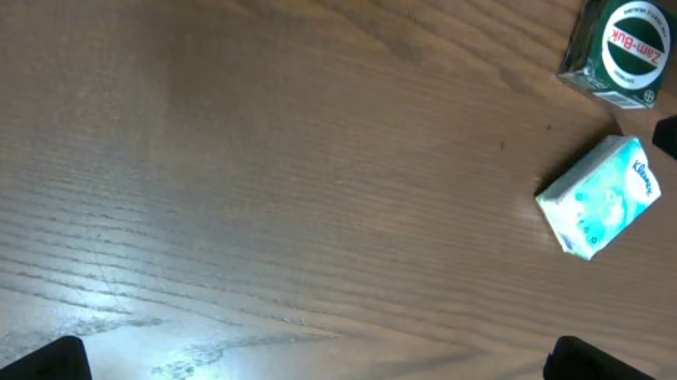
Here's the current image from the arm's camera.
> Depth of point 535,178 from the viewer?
34.1 centimeters
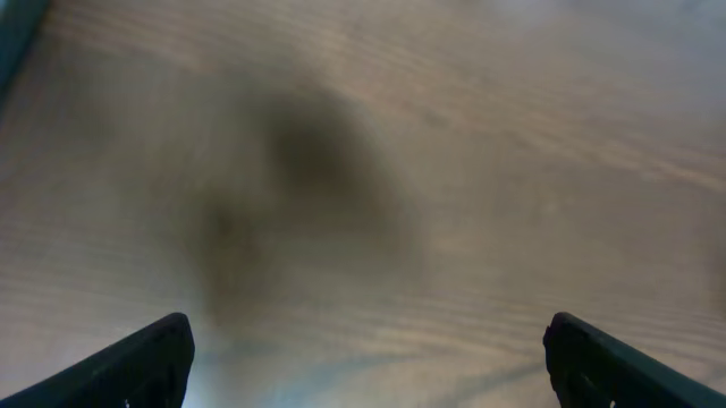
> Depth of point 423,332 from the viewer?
26.2 centimeters
